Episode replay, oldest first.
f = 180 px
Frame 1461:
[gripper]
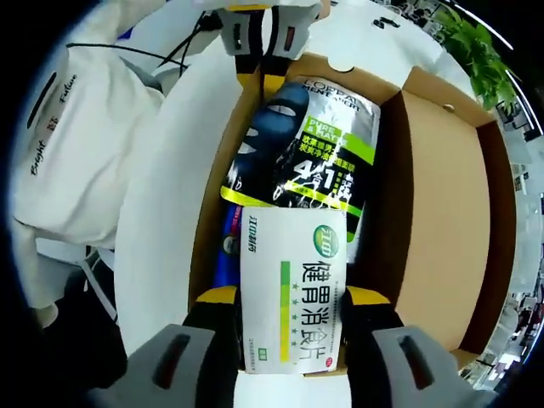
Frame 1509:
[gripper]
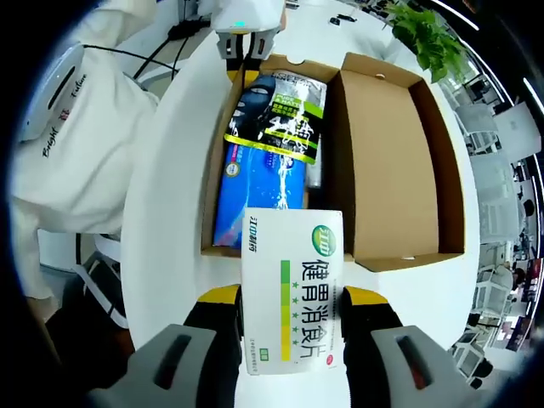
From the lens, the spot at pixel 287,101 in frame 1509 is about 218 millimeters away.
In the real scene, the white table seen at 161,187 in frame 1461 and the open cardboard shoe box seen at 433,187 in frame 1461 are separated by 298 millimeters, point to point.
